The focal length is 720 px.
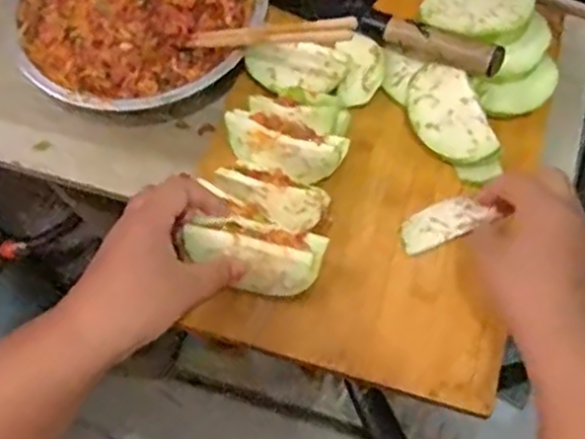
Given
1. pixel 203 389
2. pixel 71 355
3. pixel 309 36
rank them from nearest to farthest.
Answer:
pixel 71 355 → pixel 309 36 → pixel 203 389

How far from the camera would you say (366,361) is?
1.663 feet

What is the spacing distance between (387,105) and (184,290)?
0.225 m

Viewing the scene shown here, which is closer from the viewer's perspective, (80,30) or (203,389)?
(80,30)

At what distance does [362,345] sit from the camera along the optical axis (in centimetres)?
51.1

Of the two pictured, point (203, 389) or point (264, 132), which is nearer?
point (264, 132)

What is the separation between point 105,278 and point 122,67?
20.8 cm

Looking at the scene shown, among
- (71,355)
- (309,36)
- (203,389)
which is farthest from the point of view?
(203,389)

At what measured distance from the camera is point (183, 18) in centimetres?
61.3

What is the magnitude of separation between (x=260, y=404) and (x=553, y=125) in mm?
1006

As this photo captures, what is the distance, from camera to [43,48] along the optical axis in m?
0.584

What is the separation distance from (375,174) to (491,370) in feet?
0.555

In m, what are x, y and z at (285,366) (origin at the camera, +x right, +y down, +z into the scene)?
(-0.013, 0.298, 1.473)

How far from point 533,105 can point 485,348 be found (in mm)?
194

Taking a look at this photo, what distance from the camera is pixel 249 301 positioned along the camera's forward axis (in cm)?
52.5

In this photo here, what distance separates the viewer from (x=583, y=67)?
0.607 m

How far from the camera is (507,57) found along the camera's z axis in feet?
1.844

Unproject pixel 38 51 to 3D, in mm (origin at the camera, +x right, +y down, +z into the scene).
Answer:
(-204, -135, 580)

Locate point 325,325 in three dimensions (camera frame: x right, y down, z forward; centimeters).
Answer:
(2.4, 7.6, 52.0)

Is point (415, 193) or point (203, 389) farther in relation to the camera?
point (203, 389)

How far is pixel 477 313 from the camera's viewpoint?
1.657 ft

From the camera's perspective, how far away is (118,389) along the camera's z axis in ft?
4.729

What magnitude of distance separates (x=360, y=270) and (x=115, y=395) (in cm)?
103.7
